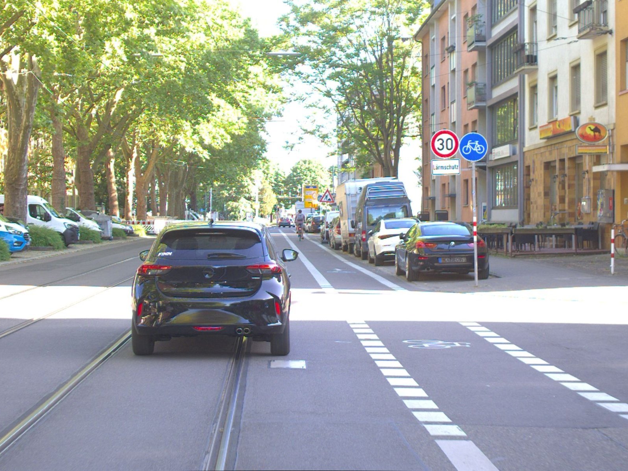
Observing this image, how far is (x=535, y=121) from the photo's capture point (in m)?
55.3

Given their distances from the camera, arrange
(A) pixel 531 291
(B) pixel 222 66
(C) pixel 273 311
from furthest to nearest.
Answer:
1. (B) pixel 222 66
2. (A) pixel 531 291
3. (C) pixel 273 311

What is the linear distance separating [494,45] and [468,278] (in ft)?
108

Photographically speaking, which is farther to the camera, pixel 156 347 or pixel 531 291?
pixel 531 291

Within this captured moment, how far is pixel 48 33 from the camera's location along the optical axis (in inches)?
1919

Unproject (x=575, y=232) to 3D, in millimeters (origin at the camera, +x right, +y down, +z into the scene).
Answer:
(7932, -82, 40910)

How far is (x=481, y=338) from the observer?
1709 centimetres

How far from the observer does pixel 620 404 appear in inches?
453

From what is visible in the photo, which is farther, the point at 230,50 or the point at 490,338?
the point at 230,50

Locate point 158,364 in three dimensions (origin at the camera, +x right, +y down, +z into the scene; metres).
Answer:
(-1.59, 1.32, 13.76)

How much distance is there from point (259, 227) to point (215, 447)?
5.73 metres

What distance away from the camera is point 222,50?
75.2 meters

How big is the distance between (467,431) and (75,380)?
168 inches

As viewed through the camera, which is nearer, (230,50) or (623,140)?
(623,140)

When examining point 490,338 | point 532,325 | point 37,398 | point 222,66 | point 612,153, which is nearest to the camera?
point 37,398

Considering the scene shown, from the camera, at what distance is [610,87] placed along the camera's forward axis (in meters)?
43.5

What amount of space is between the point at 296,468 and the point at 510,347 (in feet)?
27.0

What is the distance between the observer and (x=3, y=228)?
158 feet

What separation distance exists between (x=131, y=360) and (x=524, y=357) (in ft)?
14.4

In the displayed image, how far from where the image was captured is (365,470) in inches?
325

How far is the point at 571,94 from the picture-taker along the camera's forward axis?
4881 cm

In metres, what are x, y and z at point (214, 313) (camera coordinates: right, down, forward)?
(-1.00, 0.78, 13.49)

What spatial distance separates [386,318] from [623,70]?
24.0m
